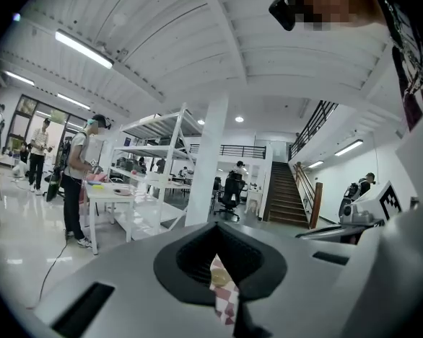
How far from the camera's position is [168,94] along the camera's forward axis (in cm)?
216.3

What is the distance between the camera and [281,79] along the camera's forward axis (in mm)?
1179

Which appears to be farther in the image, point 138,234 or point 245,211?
point 245,211

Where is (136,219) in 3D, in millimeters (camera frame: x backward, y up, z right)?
(-1705, -944, -1418)

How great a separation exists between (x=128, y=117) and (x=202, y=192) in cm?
383.8

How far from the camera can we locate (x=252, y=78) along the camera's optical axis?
4.470 feet

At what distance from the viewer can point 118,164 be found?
1911mm

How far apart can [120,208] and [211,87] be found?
3.035 metres

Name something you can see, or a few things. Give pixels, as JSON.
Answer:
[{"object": "bowl", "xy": [218, 279]}, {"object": "cloth", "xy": [225, 298]}]

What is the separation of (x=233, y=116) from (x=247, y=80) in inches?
213.05

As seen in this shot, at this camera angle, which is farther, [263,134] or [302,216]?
[263,134]

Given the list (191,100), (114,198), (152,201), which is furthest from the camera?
(191,100)

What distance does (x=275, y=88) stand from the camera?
4.070 feet

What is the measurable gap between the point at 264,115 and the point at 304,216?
5807mm

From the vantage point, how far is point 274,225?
2.294 metres

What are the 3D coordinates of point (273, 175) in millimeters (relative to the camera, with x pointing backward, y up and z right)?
(-2739, -198, 1717)

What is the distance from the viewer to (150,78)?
164.0cm

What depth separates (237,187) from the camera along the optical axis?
249.4 centimetres
